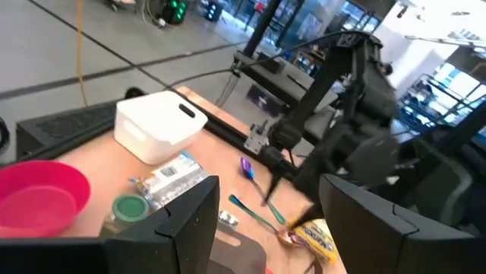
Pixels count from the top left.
In which direction and by how much should the end effector translate sideways to align with the packet near x=171, y=180? -> It's 14.9 centimetres to the left.
How far forward must the end effector still travel before its fingertips come level with the packet near x=171, y=180? -> 30.8 centimetres ahead.
